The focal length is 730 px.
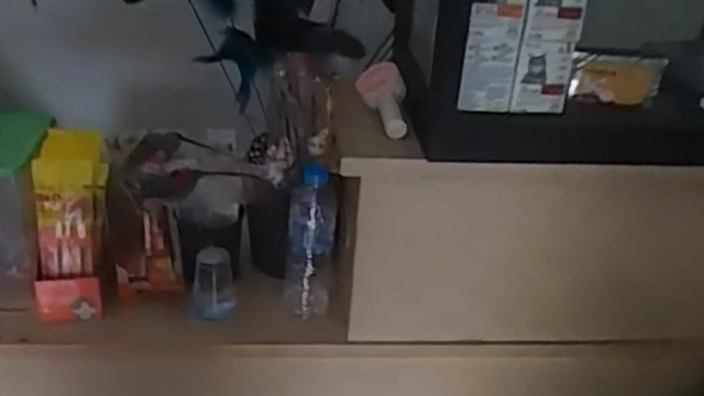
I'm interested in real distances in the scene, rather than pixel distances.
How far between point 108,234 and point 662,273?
0.780 metres

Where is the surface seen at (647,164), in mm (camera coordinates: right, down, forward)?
(372, -42, 922)

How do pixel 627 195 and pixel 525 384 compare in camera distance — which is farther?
pixel 525 384

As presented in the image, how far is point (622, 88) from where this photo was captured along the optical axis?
0.858 metres

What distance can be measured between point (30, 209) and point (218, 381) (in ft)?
1.123

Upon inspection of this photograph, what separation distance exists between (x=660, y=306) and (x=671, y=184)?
0.213m

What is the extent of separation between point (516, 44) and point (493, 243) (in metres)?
0.287

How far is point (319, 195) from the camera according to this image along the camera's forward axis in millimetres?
956

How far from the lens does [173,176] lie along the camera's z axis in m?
0.704

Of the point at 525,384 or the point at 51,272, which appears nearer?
the point at 51,272

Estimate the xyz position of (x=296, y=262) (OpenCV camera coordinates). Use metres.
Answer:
(-0.078, 0.091, 1.033)

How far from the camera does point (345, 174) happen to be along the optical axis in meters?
0.870

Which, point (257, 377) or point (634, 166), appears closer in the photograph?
point (634, 166)

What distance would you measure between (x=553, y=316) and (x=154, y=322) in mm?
566

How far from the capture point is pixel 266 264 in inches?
43.16

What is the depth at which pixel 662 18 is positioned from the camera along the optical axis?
3.544 feet

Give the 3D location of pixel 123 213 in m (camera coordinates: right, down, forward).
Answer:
(-0.326, 0.023, 1.047)

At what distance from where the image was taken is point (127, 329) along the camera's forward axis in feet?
3.315

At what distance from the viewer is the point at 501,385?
3.508 ft

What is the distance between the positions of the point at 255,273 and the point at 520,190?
16.71 inches

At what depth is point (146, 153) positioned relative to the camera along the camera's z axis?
0.676 m
